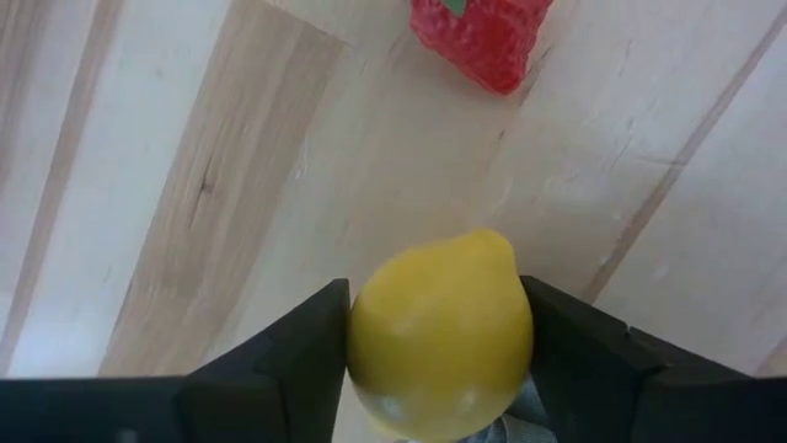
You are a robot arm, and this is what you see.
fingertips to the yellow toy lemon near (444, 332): 0.028 metres
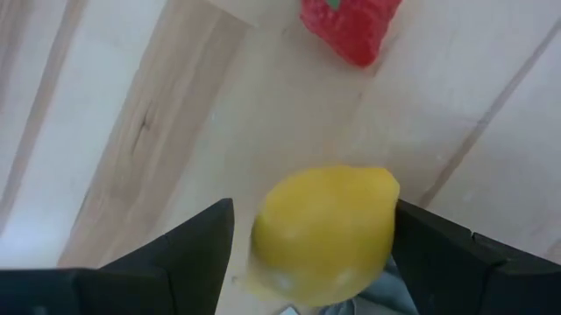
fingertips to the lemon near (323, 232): 0.025 metres
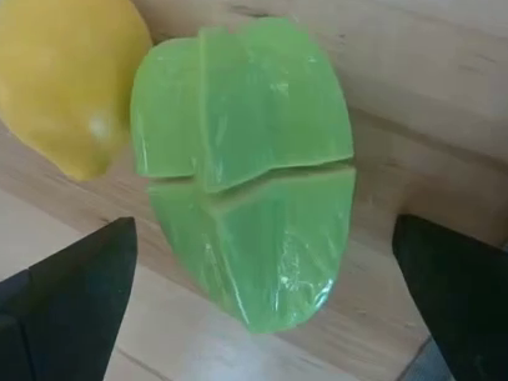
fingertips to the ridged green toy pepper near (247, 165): 0.035 metres
